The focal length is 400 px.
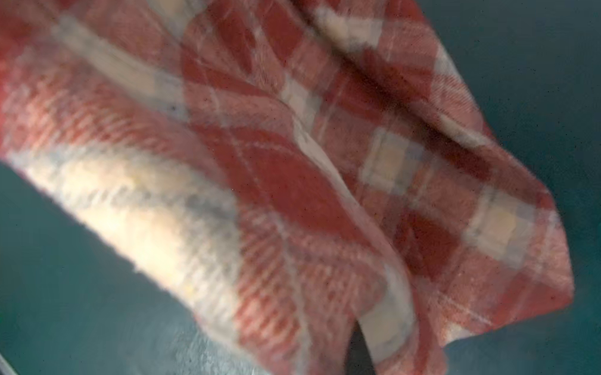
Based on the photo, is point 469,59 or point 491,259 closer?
point 491,259

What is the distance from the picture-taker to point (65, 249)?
0.423 m

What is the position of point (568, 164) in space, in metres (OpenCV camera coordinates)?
(0.199, -0.017, 0.289)

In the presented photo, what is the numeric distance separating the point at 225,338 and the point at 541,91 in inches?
12.37

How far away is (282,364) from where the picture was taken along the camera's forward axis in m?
0.078

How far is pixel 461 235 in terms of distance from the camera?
276mm

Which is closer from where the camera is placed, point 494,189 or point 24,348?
point 494,189

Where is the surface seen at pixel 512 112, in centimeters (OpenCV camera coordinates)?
(16.9, -5.7, 30.5)

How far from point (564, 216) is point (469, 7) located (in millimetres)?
177

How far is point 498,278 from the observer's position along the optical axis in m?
0.273

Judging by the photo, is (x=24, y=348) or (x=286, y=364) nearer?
(x=286, y=364)

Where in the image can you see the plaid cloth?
(206, 48)

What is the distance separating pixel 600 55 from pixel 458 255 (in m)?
0.187

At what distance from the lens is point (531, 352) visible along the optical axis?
0.928ft

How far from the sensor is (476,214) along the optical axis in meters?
0.274

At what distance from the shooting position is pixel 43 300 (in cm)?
42.0

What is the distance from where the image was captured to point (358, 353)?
0.086m

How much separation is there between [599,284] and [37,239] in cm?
49.6
